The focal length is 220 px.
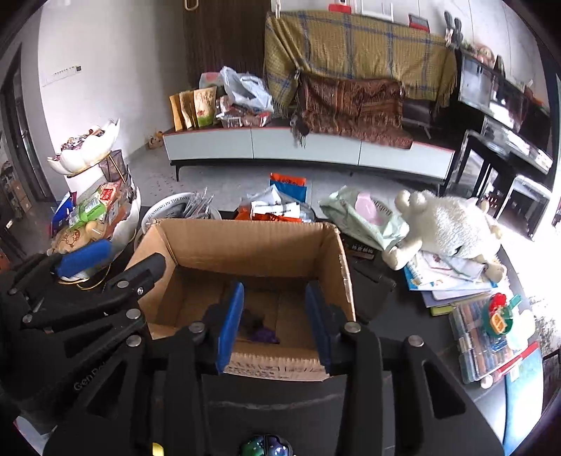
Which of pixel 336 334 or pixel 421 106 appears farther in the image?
pixel 421 106

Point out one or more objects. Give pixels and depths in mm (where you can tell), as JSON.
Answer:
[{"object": "dark table", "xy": [403, 326], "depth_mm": 274}, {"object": "fluffy white plush toy", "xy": [452, 228], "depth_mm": 285}, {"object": "clear plastic organiser case", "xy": [470, 354]}]

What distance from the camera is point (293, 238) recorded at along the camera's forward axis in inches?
9.58

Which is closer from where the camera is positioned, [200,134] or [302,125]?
[302,125]

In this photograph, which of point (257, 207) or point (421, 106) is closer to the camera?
point (257, 207)

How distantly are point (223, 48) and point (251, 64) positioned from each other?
26.8 cm

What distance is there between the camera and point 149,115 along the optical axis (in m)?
2.230

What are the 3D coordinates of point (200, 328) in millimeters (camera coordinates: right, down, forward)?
(-29, 39, 74)

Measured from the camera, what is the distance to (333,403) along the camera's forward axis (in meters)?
0.204

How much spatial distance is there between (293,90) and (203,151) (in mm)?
709

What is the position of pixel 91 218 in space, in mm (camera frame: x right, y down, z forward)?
(-351, -20, 302)

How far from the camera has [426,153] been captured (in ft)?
3.310

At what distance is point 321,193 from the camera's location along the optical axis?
1.234m

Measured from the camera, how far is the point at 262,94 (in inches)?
44.54

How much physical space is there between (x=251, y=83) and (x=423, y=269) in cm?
131.7

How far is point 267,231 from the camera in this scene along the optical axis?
24.3 centimetres

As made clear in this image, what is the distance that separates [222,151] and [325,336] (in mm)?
1376

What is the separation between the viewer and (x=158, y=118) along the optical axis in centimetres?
243.4
